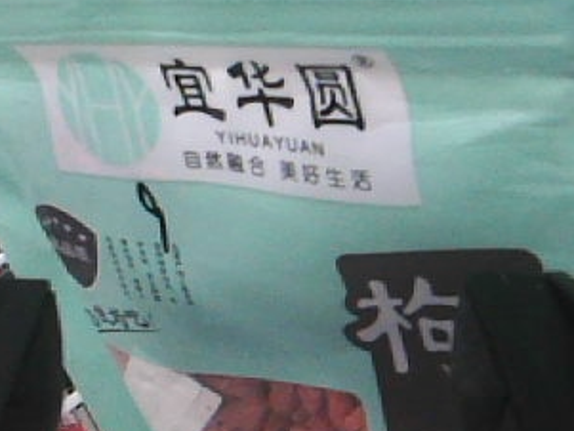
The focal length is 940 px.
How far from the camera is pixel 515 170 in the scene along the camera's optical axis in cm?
12.3

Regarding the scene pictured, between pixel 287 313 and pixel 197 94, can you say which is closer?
pixel 197 94

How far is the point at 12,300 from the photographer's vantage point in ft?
0.36

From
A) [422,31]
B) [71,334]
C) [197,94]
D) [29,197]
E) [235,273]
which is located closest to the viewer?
[422,31]

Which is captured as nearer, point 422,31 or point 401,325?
point 422,31

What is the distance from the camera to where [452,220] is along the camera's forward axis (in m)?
0.13

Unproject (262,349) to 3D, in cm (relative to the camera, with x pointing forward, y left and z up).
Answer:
(17.5, 0.5, -2.4)

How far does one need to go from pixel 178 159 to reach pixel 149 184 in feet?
0.03

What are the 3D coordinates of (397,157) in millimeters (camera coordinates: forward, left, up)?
(131, -15, 8)

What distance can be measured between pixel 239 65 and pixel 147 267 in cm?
5.3

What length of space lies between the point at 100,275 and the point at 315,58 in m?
0.08

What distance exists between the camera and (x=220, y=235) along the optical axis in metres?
0.16

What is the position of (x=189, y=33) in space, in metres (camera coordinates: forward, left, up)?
(0.132, 0.014, 0.026)

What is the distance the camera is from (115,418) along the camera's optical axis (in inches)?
8.68

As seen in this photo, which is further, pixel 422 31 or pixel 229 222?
pixel 229 222

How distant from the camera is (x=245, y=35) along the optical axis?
0.13m

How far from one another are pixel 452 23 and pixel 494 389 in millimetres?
42

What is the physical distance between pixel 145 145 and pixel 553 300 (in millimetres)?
71

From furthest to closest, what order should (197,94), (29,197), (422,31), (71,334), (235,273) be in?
1. (71,334)
2. (29,197)
3. (235,273)
4. (197,94)
5. (422,31)

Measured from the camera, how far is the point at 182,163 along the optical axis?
15.2 cm

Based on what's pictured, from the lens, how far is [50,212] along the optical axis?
18.0 centimetres

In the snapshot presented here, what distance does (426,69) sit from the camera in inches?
4.78
